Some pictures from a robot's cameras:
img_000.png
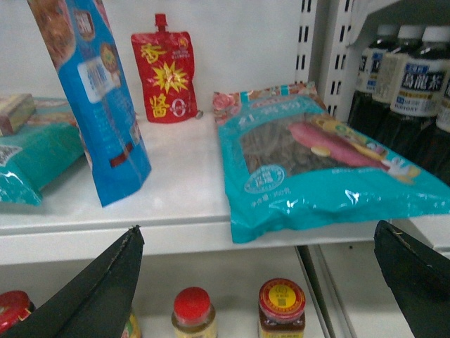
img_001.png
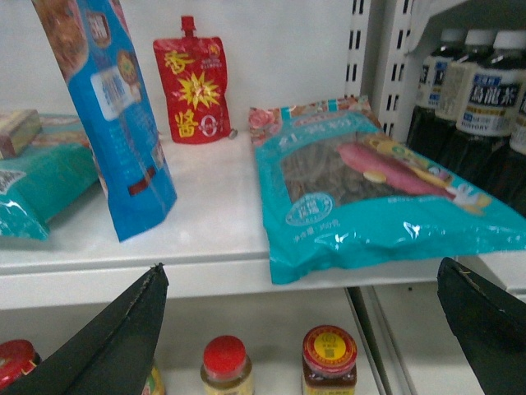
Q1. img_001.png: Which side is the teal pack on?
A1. right

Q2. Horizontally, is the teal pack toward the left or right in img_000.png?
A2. right

